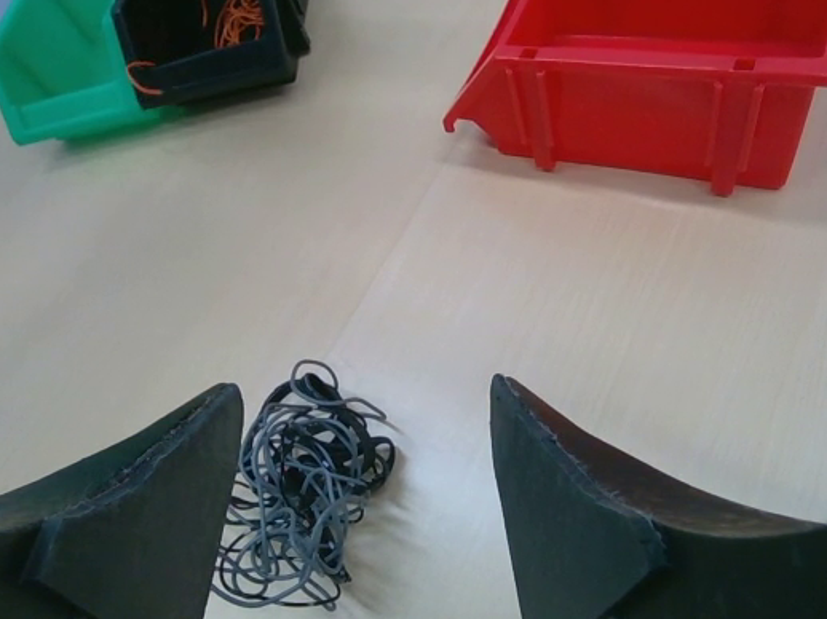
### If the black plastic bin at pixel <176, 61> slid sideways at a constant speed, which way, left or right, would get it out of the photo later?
right

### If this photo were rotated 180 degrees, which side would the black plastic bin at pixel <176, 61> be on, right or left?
right

